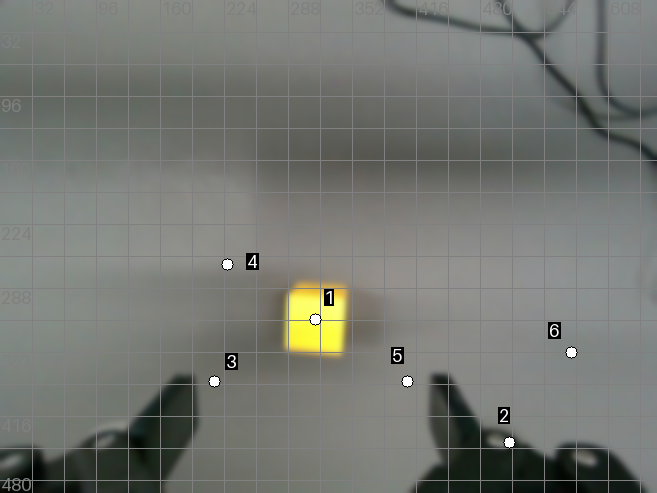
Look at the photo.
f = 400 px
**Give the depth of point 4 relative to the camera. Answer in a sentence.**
Point 4 lies at roughly 39.5 cm from the camera.

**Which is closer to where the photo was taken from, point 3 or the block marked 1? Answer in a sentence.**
Looking at point 3 and the block marked 1, what sits nearer the lens is the block marked 1.

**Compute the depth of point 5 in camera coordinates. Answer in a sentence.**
The camera is separated from point 5 by 39.8 cm.

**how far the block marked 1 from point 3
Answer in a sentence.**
The 3D distance between the block marked 1 and point 3 comes to 15.0 cm.

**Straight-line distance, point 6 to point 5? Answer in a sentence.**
The Euclidean distance from point 6 to point 5 measures 16.1 cm.

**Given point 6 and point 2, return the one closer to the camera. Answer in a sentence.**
When point 6 and point 2 are compared by distance to the camera, the closer is point 2.

